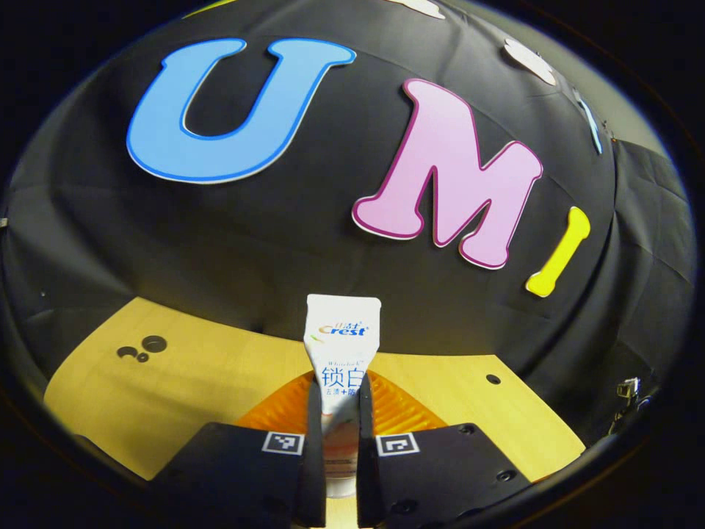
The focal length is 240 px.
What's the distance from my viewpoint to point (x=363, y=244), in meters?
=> 0.368
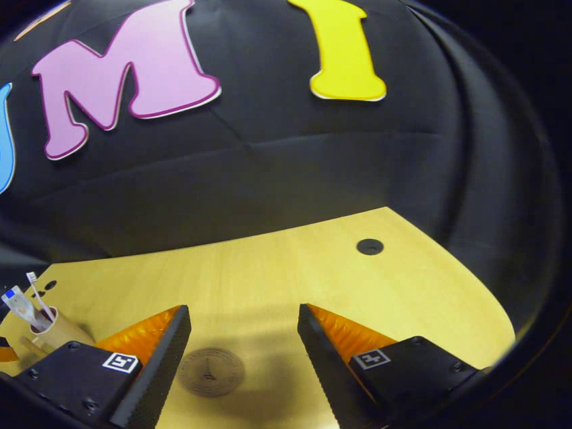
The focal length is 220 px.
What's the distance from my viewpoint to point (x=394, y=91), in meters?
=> 0.345
